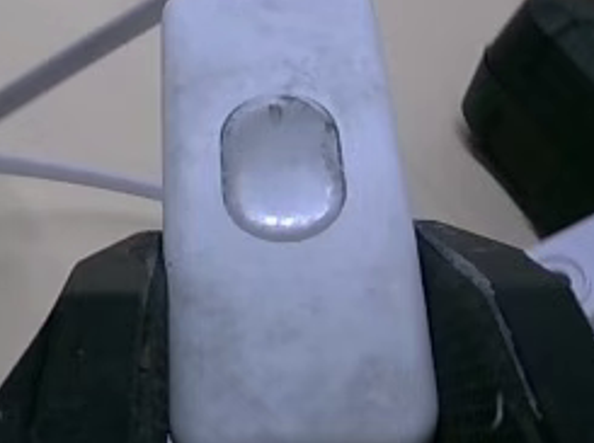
Prompt: What gripper opening do I need for the switch (millimetres)? A rough figure will do. Tell me briefly.
Response: About 12 mm across.

